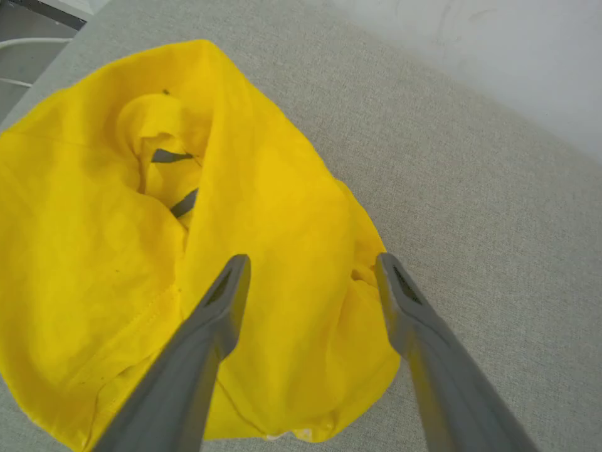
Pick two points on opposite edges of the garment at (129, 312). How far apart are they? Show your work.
Real size ≈ 18.3 cm
Edge pixels: (19, 404), (317, 156)
Apparent size = sqrt((317 - 19)^2 + (404 - 156)^2) = 388 px
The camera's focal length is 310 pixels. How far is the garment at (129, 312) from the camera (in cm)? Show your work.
Depth = focal length * real size / apparent size = 310 * 18.3 / 388 = 14.6 cm
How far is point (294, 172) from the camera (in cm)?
15.3
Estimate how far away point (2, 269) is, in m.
0.139
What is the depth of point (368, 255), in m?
0.204
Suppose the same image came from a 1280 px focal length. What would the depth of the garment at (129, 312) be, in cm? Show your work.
Depth = focal length * real size / apparent size = 1280 * 18.3 / 388 = 60.4 cm
